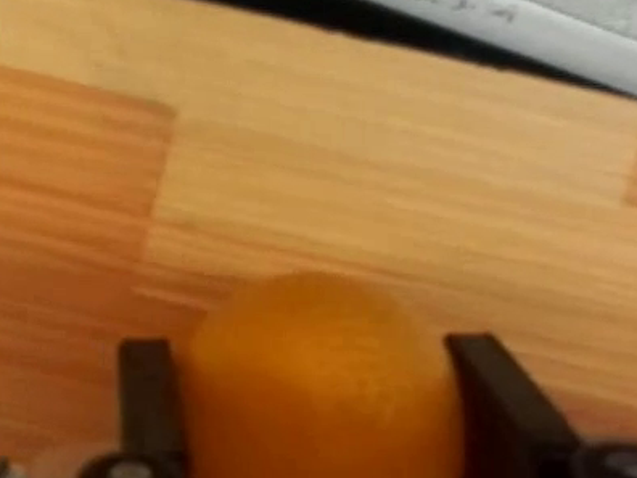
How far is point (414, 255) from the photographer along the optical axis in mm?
192

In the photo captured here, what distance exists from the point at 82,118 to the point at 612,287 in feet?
0.288

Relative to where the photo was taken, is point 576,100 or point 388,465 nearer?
point 388,465

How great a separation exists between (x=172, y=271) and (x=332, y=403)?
4.5cm

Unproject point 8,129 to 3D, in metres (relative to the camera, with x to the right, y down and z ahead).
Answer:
(-0.049, -0.017, 0.182)

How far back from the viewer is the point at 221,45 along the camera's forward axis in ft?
0.605

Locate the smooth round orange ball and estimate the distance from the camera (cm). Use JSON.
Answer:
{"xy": [320, 443], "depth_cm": 15.2}

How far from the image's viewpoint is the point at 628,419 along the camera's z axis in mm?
199

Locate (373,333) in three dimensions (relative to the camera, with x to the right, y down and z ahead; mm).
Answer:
(7, 13, 160)

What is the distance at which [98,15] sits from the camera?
181 millimetres

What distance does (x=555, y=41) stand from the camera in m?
0.206

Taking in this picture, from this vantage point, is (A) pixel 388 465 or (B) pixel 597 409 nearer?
(A) pixel 388 465

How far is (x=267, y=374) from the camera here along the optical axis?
0.510 feet

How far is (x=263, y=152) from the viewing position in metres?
0.187

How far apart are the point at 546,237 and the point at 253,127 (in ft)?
0.162

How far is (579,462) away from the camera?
0.437 ft

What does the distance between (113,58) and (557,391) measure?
0.089 m
